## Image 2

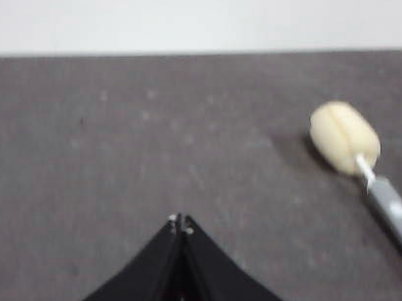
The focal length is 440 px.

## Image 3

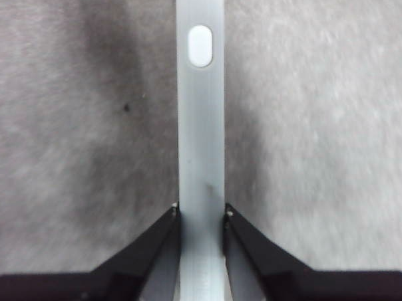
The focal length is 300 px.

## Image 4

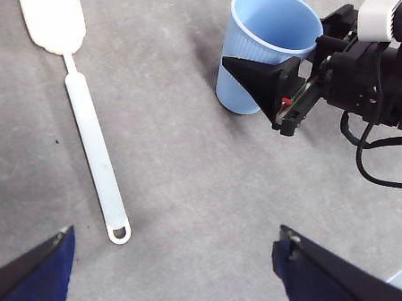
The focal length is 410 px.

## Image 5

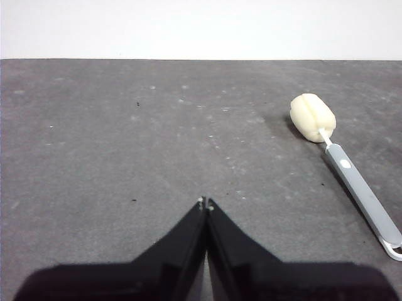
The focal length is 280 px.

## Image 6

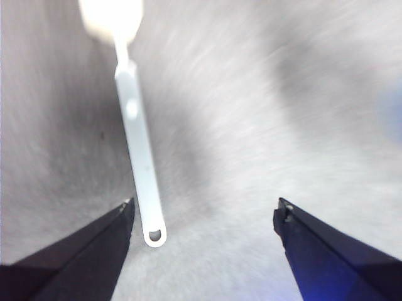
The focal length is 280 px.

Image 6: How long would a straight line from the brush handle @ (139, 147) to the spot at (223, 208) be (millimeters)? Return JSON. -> {"value_mm": 102}
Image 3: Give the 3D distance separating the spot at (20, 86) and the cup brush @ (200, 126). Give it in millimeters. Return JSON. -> {"value_mm": 101}
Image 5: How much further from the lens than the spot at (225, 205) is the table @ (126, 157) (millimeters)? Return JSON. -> {"value_mm": 64}
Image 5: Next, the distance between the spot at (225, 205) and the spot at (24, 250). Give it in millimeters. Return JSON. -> {"value_mm": 187}
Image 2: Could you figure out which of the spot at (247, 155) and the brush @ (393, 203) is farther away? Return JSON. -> {"value": "spot at (247, 155)"}
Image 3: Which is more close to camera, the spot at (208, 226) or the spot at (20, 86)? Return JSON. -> {"value": "spot at (208, 226)"}
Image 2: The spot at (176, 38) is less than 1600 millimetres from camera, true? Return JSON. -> {"value": true}
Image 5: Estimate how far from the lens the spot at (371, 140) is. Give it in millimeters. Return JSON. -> {"value_mm": 446}
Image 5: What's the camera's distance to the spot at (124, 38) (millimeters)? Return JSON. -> {"value_mm": 697}
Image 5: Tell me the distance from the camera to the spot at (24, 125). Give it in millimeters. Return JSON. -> {"value_mm": 421}
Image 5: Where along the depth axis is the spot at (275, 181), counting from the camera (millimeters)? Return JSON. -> {"value_mm": 343}
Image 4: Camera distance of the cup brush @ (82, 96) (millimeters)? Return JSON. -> {"value_mm": 384}
